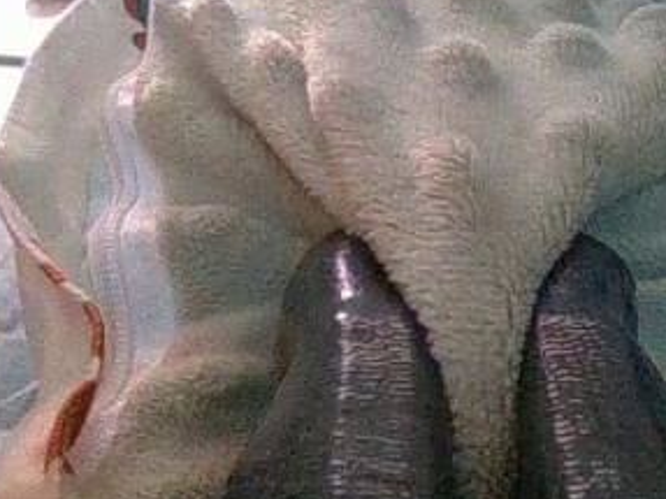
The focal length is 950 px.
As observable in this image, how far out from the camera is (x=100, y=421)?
9.6 cm

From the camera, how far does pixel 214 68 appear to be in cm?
11.6

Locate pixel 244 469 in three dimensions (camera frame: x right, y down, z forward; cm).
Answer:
(-0.6, 1.5, 6.5)

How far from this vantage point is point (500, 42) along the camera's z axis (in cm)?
11.9

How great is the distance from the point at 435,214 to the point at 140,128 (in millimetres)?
51

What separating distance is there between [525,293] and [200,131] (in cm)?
5.2

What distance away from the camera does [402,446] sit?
0.06 m

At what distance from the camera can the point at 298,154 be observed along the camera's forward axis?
0.10m

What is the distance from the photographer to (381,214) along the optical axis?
85 mm

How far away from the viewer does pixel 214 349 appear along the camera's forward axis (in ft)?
0.33

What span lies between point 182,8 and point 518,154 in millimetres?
54

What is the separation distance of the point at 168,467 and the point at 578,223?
0.04 metres

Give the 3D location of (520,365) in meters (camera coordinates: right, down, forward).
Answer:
(0.015, 0.009, 0.073)

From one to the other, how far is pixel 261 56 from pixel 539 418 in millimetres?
61

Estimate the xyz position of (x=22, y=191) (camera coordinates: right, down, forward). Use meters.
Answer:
(-0.047, -0.009, 0.146)

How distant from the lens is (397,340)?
70mm

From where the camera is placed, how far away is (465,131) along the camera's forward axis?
97 millimetres
